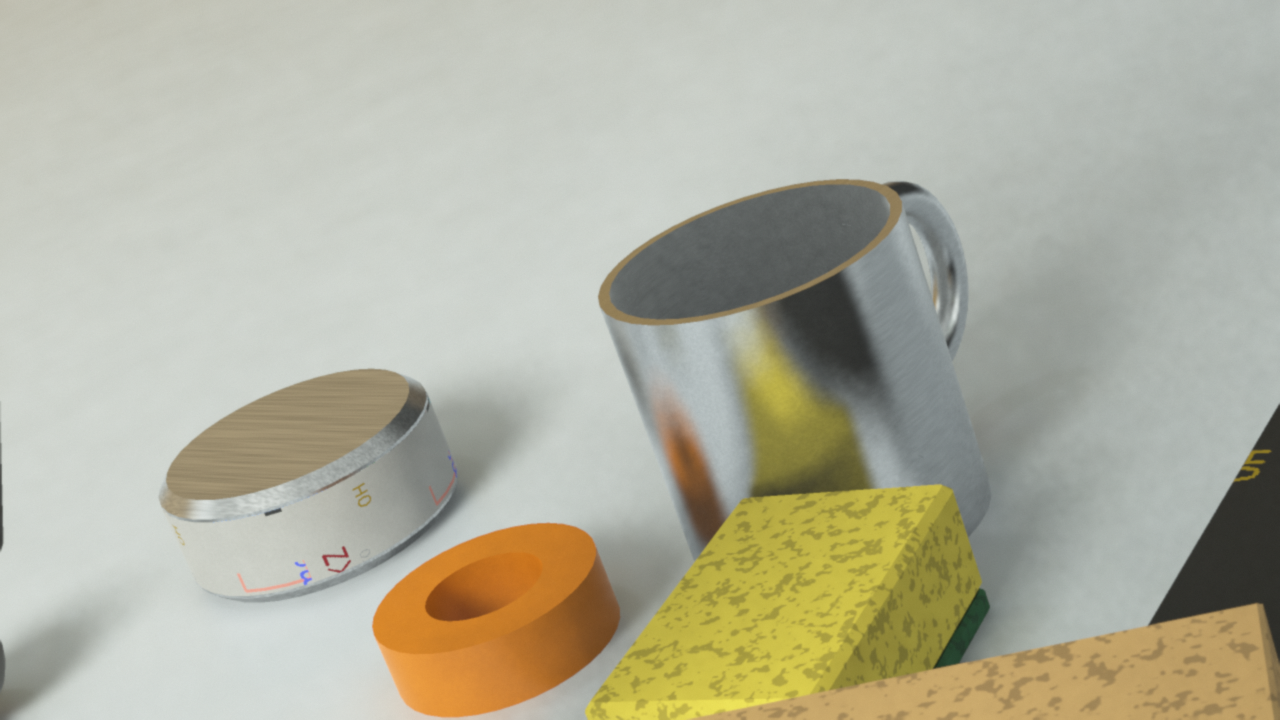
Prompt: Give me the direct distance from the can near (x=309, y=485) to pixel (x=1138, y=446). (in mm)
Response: 231 mm

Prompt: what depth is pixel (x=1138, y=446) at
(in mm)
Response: 611 mm

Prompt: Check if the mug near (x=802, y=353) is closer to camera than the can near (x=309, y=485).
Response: yep

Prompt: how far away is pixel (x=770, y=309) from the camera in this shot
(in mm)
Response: 559 mm

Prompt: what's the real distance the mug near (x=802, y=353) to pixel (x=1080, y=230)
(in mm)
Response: 213 mm

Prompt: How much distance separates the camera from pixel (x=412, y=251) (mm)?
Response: 954 mm

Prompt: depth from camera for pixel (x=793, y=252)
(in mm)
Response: 632 mm

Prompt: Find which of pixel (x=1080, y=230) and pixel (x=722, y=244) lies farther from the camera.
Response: pixel (x=1080, y=230)

